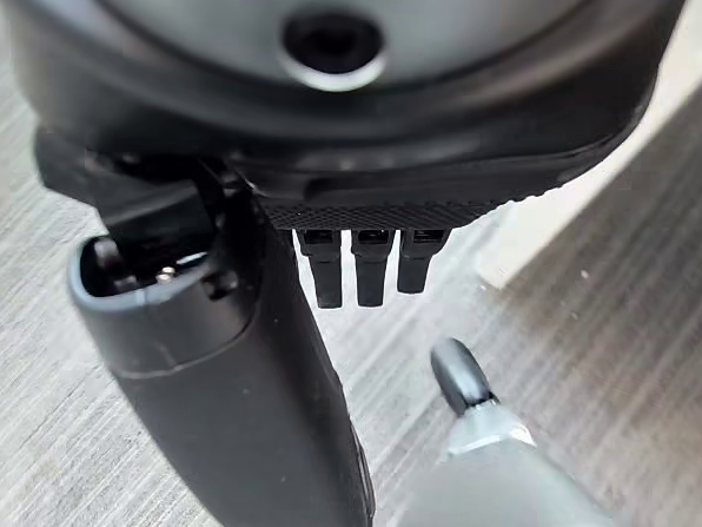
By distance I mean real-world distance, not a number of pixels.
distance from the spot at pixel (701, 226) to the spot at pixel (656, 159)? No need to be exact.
5 inches.
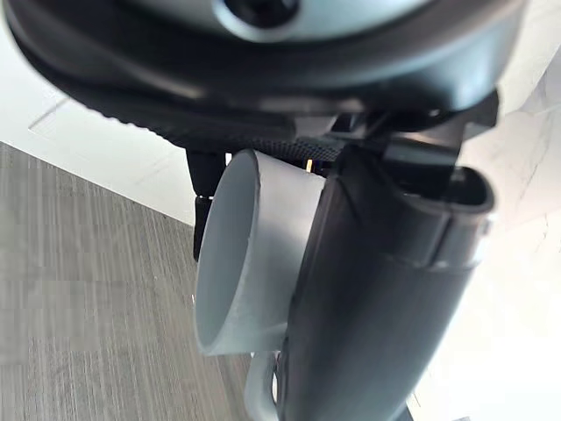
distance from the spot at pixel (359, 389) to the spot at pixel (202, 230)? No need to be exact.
5 inches.
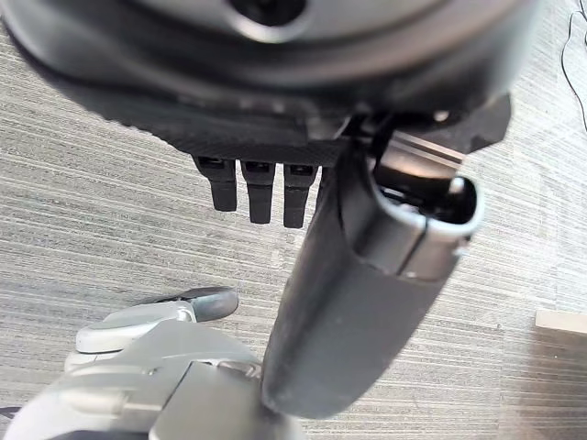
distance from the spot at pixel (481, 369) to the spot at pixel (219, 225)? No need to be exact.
33 inches.
